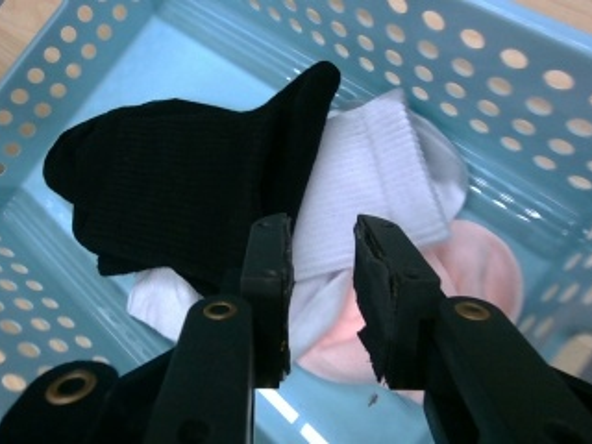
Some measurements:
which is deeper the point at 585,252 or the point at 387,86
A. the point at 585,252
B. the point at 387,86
B. the point at 387,86
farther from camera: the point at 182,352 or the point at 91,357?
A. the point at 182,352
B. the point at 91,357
B. the point at 91,357
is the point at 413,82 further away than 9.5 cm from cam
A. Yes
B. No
A. Yes
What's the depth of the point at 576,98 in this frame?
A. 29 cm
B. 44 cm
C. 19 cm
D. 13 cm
D. 13 cm
